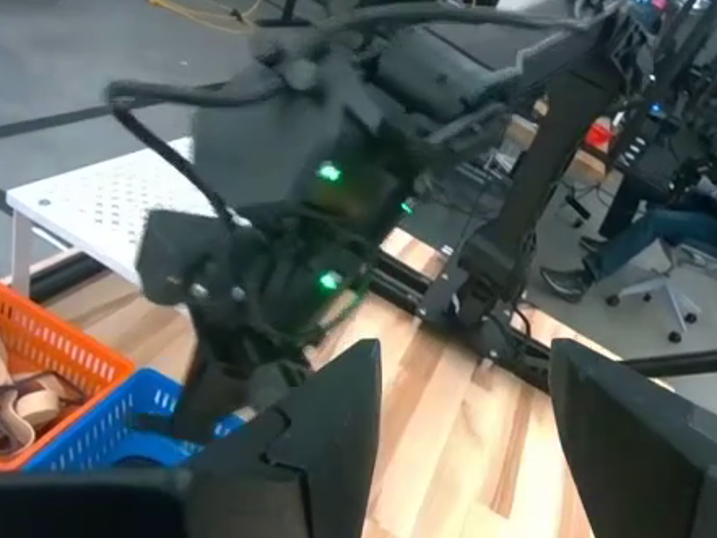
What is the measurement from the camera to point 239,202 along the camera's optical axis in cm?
22.2

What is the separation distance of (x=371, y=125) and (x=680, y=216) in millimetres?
2339

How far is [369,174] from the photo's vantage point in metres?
0.245

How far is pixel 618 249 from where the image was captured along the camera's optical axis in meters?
2.330

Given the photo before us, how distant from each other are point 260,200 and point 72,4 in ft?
13.161

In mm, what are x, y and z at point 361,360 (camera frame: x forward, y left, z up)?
(93, -1, -16)

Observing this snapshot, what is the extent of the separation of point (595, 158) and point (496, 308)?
1327mm

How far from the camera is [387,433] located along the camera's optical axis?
1.790ft

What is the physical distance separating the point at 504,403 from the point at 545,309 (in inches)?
78.87

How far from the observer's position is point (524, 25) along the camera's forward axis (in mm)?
324

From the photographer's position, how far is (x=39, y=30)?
3.025 meters

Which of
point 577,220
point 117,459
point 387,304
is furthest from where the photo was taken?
point 577,220

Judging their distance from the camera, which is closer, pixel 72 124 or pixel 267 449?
pixel 267 449

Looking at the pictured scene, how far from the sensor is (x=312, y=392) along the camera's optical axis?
0.081m

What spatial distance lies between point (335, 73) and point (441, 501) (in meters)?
0.425

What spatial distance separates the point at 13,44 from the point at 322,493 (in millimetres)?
3407

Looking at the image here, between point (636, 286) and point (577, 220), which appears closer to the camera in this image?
point (636, 286)

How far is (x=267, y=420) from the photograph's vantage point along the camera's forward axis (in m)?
0.073

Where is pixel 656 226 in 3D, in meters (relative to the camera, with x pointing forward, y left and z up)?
(2.164, -1.305, 0.187)

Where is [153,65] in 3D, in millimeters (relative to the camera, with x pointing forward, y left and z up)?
(3199, 1172, 1178)

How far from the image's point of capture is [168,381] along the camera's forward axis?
1.452 ft

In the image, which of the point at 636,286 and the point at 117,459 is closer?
the point at 117,459

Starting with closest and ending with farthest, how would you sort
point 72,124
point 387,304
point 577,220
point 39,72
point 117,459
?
point 117,459
point 387,304
point 72,124
point 39,72
point 577,220
